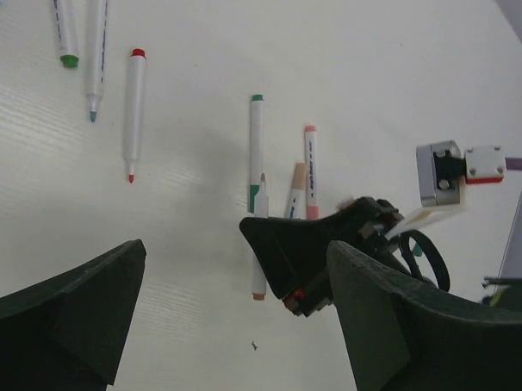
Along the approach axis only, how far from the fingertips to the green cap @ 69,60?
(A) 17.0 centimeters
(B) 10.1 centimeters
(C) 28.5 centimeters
A
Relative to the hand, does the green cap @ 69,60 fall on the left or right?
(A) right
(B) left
B
